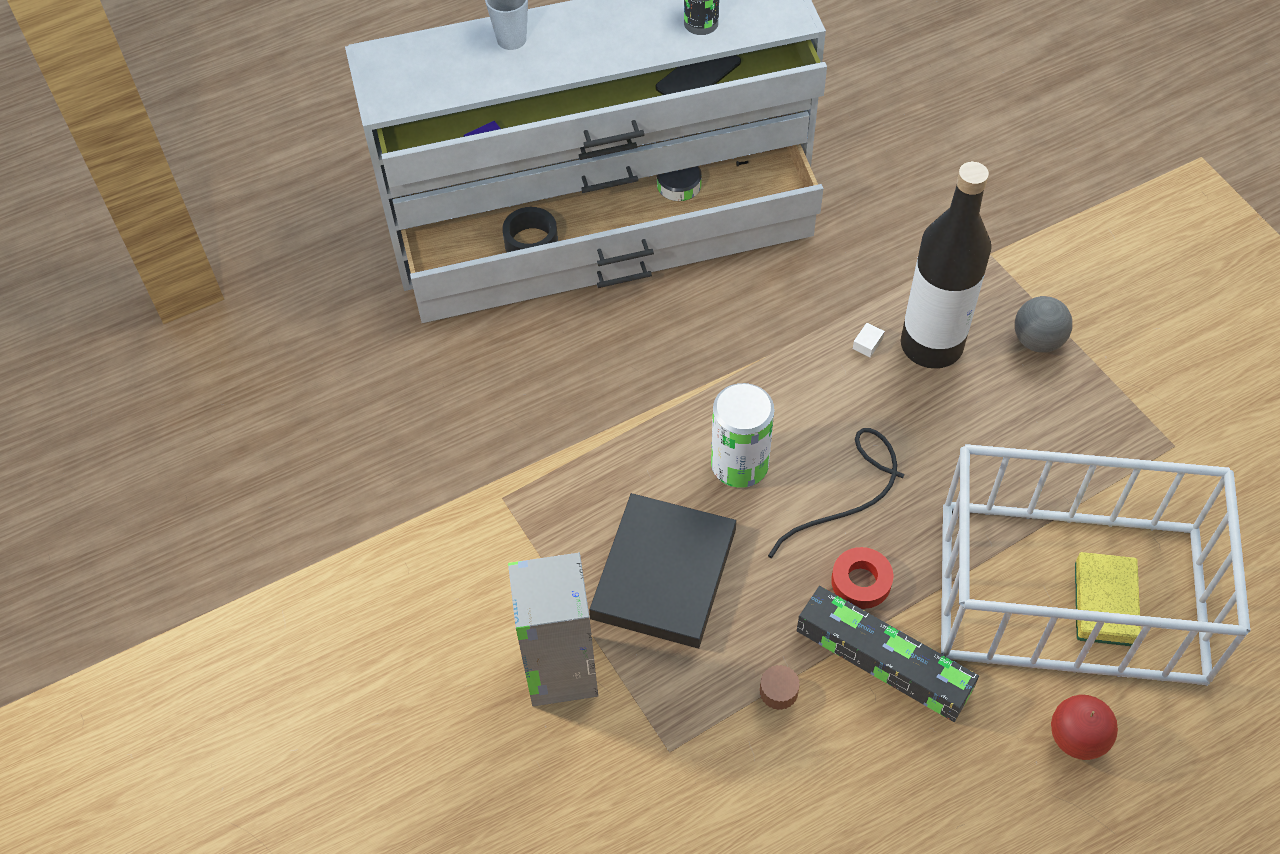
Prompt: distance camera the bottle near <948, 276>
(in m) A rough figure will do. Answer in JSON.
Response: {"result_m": 1.6}

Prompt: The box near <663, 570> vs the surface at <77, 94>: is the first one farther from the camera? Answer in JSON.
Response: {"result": false}

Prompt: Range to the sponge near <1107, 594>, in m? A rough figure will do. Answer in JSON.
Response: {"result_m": 1.6}

